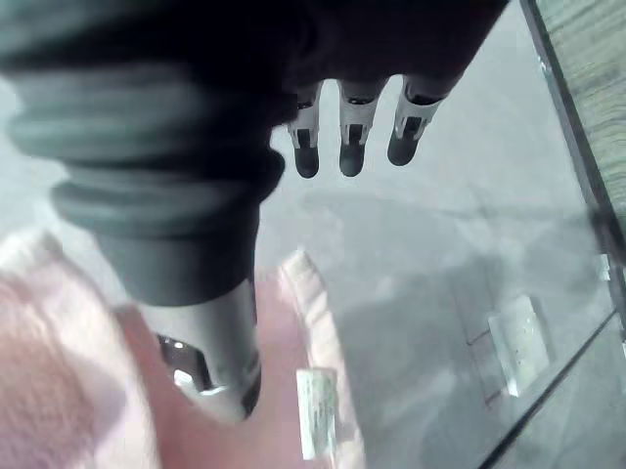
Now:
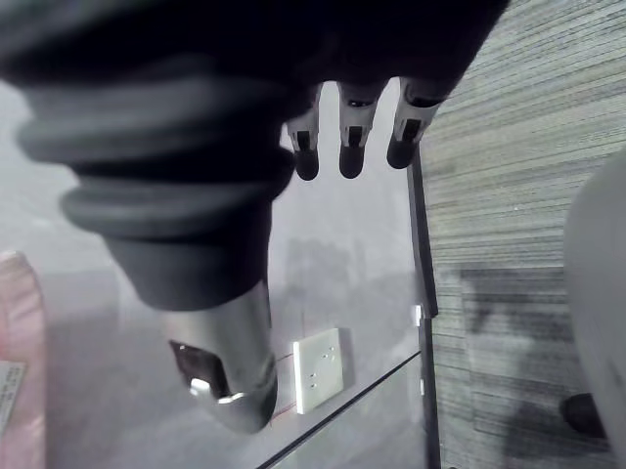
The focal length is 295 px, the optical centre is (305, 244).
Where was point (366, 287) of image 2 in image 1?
[543, 242]
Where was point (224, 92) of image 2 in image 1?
on the gripper
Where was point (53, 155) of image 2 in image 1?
on the gripper
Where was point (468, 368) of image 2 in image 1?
out of view
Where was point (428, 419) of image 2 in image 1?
out of view
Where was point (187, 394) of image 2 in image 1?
[405, 384]
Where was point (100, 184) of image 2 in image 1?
on the gripper
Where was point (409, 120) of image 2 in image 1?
on the gripper
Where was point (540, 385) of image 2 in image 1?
out of view
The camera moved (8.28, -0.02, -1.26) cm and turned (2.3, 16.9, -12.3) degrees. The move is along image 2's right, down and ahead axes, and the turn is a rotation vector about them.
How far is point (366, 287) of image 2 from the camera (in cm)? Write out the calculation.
Match in image 1: (543, 242)
Lens distortion: small
Without the rotation = (543, 242) rotated by (-2.3, -16.9, 12.3) degrees = (420, 288)
Disparity in x = 420 − 366 = 54 px
Pixels from centre = 420 − 305 = 115 px
Depth = (focal length × move right − pixels from centre × move ahead) / disparity = (295 × 8.28 − 115 × (-1.26)) / 54 = (2442.6 − (-144.9)) / 54 = 2587.5 / 54 = 47.9 cm
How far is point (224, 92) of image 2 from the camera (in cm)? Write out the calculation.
Match in image 1: it moves with the camera, so can't triangulate
Depth ≈ 4.3 cm
